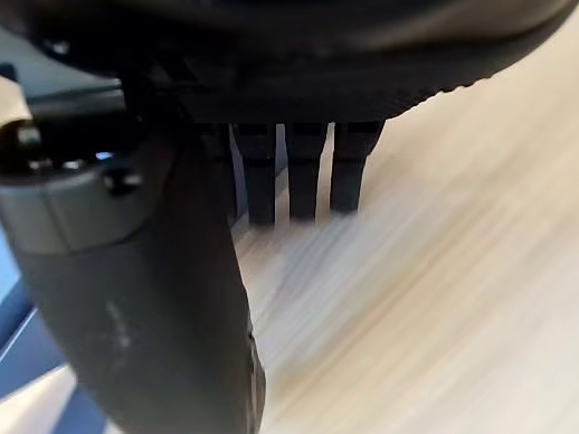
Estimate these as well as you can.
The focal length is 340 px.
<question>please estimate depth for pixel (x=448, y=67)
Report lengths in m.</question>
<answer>0.055 meters</answer>
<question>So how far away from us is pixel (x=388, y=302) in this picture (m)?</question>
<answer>0.127 meters</answer>
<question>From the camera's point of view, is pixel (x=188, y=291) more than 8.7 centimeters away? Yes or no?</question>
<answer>No</answer>
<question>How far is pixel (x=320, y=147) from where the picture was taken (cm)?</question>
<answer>13.3 centimeters</answer>
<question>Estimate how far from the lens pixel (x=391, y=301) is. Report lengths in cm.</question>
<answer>12.7 centimeters</answer>
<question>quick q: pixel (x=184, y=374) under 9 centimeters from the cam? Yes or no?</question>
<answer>Yes</answer>
